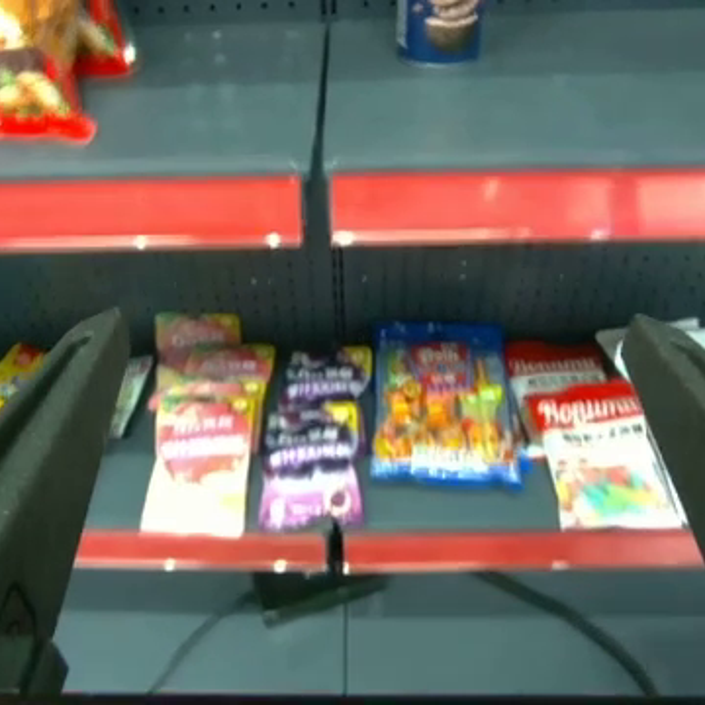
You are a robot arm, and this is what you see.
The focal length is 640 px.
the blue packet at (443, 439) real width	148 mm.
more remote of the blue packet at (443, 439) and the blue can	The blue packet.
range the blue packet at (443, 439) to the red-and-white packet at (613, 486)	181 mm.
